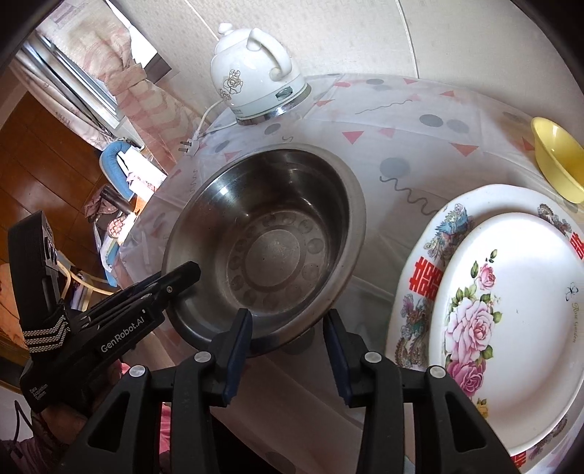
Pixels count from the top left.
Which is farther away in this picture, pixel (139, 229) or pixel (425, 314)? Reply in plain English.
From the camera's viewpoint, the farther of pixel (139, 229) and pixel (425, 314) is pixel (139, 229).
Which is farther away in this picture, pixel (319, 413) or pixel (244, 76)? Reply in plain English.
From the camera's viewpoint, the farther of pixel (319, 413) and pixel (244, 76) is pixel (244, 76).
Which is farther away in this picture, pixel (135, 404) or pixel (264, 125)? Reply in plain English.
From the camera's viewpoint, the farther of pixel (135, 404) and pixel (264, 125) is pixel (264, 125).
Straight-line distance, pixel (153, 339) to pixel (319, 413)? No need to be exact. Reply in plain English.
In the real scene, pixel (153, 339) and pixel (319, 413) are separated by 159 cm, point to point.
Please compute the straight-line distance between pixel (135, 404) and pixel (139, 229). No need to be exact. Reply in plain English.
Between pixel (135, 404) and pixel (139, 229), the distance is 40 cm.
